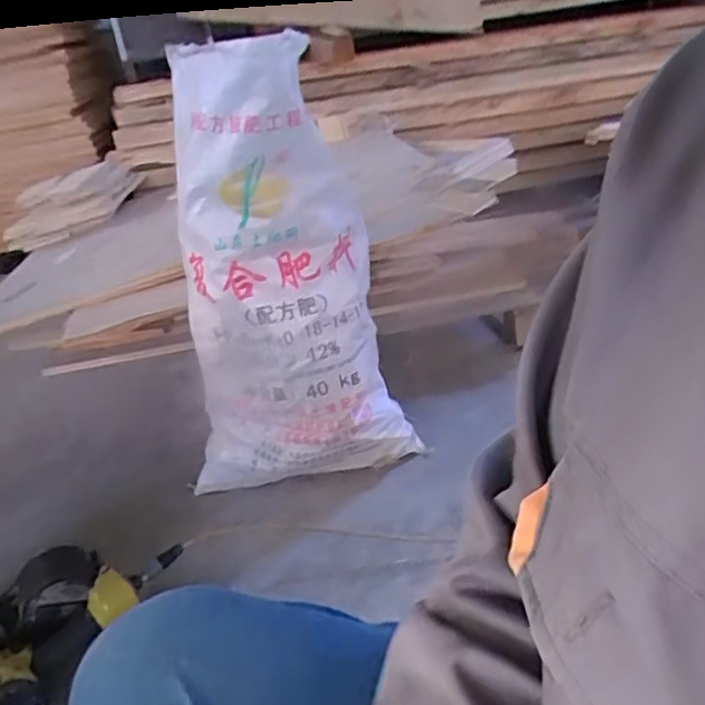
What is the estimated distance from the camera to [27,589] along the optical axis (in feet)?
3.440

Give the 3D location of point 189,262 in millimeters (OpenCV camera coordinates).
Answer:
(-290, -159, 1188)

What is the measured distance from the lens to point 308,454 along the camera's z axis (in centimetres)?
130.7

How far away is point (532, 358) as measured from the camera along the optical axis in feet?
1.125

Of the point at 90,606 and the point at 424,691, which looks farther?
the point at 90,606

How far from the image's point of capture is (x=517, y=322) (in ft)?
5.910

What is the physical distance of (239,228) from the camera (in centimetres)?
111.3

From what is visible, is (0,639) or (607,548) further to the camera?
(0,639)

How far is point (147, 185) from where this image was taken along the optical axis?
246.5 centimetres

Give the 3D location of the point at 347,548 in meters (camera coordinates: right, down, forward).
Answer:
(-0.009, 0.351, 1.202)

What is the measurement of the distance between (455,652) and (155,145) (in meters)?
2.559

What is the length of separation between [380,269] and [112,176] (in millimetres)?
1414

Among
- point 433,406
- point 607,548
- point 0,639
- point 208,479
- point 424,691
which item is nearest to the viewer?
point 607,548

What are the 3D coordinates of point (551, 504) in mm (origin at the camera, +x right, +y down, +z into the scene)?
(77, 59, 258)

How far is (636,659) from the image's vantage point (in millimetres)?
198

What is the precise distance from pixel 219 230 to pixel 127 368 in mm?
773

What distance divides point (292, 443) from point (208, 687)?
88.2cm

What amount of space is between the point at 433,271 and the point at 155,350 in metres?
0.707

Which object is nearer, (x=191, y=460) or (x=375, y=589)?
(x=375, y=589)

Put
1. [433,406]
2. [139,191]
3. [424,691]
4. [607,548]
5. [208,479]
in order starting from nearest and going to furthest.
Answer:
[607,548] → [424,691] → [208,479] → [433,406] → [139,191]

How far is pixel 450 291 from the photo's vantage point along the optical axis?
1695mm

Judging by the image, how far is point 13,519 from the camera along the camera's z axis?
1405mm

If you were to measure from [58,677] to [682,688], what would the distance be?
992 mm
